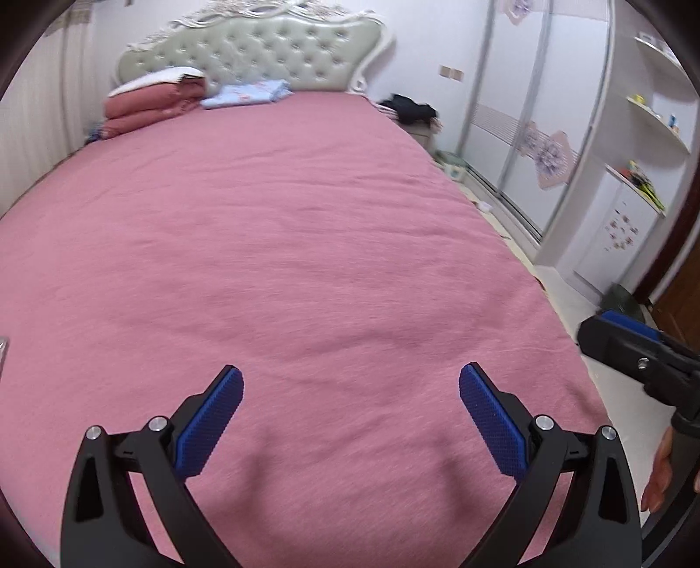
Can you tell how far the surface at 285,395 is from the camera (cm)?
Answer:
16.5
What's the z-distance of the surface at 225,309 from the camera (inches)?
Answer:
8.3
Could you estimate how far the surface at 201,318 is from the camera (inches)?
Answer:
7.9
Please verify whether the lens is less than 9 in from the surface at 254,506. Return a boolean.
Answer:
true
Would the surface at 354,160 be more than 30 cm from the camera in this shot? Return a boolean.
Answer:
true
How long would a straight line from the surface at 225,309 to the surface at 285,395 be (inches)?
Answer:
3.7
